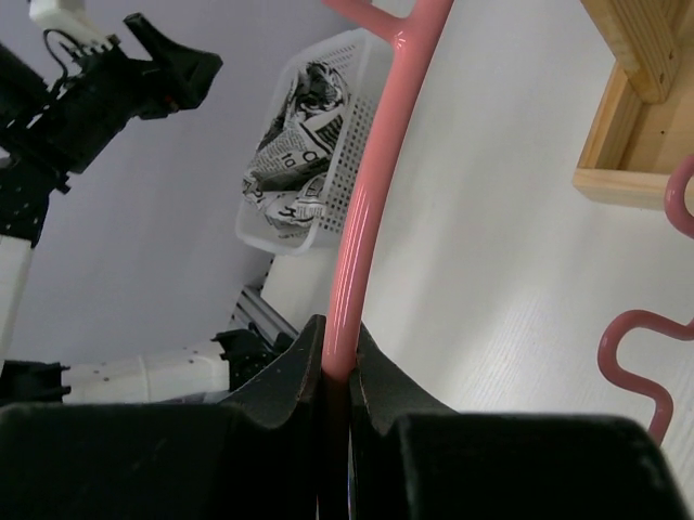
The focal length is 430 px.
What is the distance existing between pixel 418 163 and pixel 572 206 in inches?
9.34

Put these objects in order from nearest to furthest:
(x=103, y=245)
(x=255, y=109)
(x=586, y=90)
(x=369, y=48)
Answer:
(x=586, y=90)
(x=369, y=48)
(x=103, y=245)
(x=255, y=109)

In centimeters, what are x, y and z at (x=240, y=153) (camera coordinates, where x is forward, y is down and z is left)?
(83.9, -21.9, 21.1)

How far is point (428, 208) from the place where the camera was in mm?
569

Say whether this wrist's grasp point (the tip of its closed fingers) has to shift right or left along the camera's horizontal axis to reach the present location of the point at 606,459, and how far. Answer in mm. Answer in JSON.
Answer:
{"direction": "right", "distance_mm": 24}

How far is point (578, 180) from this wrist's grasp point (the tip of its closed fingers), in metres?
0.319

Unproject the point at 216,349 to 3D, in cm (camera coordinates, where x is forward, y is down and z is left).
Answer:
(59.0, 11.9, 18.2)

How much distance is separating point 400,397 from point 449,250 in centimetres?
46.6

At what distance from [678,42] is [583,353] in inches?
11.20

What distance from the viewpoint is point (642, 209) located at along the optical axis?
0.374 m

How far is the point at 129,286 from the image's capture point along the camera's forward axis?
0.802 meters

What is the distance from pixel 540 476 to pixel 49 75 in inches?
32.34

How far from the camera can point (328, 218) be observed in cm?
59.9

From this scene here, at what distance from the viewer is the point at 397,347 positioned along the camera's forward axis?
1.819 feet

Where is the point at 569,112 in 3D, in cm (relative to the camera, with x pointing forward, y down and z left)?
(44.8, -16.1, -23.7)

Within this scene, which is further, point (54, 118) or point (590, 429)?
point (54, 118)

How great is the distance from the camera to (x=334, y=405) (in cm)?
9.8

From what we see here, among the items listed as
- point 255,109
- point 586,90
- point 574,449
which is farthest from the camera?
point 255,109

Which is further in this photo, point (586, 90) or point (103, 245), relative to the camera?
point (103, 245)

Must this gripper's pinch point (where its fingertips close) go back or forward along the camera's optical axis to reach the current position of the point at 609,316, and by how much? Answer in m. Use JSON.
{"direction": "forward", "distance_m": 0.226}

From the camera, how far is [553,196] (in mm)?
440

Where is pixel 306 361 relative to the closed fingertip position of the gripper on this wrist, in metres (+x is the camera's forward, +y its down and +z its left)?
(-0.051, 0.002, 0.006)

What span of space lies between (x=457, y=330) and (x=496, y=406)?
9.4 cm

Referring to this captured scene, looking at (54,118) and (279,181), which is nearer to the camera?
(54,118)

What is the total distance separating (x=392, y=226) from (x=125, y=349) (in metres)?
0.590

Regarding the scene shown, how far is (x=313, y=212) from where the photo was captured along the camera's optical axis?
0.557 meters

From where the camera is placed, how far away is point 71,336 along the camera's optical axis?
30.38 inches
